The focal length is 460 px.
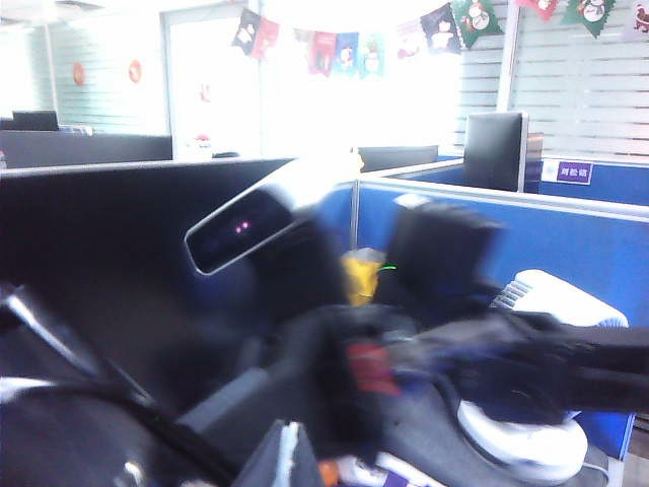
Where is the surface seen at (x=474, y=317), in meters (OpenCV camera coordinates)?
(0.081, 0.042, 0.266)

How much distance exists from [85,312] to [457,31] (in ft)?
7.357

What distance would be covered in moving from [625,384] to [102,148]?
73.7 centimetres

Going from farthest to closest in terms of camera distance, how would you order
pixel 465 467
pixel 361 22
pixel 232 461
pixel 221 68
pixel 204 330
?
1. pixel 221 68
2. pixel 361 22
3. pixel 465 467
4. pixel 204 330
5. pixel 232 461

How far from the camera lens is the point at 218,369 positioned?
59.1 centimetres

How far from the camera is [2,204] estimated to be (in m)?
0.343

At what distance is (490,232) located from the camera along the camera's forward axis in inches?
10.04

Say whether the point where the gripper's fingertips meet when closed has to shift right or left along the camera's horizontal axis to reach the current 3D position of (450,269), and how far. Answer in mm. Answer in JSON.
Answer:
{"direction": "right", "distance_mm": 75}

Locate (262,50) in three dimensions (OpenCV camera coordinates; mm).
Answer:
(-419, -1148, 2729)

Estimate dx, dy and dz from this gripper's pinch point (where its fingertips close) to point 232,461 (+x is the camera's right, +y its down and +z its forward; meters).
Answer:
(-0.025, 0.035, 0.062)

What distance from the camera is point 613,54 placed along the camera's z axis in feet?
6.205

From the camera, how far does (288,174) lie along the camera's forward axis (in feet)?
0.691

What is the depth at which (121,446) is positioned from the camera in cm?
14.3

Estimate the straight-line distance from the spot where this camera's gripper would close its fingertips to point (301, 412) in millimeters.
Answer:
91

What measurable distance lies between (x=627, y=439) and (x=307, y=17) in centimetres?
241.9

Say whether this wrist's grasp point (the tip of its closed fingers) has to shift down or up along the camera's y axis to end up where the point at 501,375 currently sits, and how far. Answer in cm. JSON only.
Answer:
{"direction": "down", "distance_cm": 3.8}

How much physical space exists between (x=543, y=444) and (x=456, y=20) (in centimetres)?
202.6

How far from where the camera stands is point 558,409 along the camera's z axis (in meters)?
0.266

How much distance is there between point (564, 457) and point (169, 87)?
10.164 ft

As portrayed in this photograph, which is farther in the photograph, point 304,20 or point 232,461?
point 304,20

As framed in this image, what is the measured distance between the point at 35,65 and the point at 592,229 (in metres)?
4.179

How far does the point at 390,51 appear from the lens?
2384 mm

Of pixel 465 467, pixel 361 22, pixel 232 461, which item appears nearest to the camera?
pixel 232 461

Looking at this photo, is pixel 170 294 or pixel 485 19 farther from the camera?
pixel 485 19

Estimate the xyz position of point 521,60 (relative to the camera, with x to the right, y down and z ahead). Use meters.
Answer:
(0.850, -0.832, 2.089)

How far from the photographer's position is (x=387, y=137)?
2503mm

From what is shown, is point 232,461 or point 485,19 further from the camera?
point 485,19
